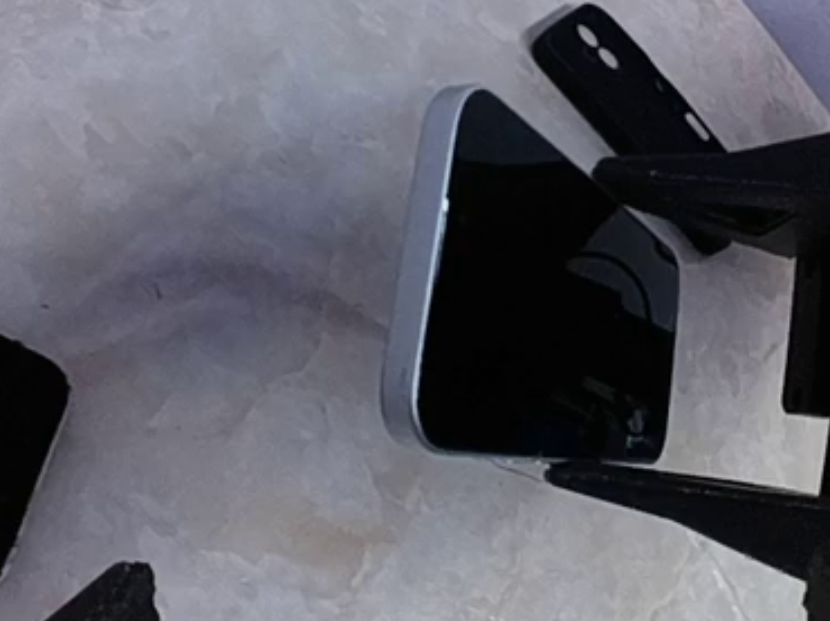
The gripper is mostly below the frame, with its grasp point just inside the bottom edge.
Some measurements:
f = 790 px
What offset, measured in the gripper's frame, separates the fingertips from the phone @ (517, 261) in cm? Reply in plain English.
In the tool frame, the phone @ (517, 261) is offset from the fingertips by 0.8 centimeters to the right, 0.8 centimeters up and 7.8 centimeters forward.

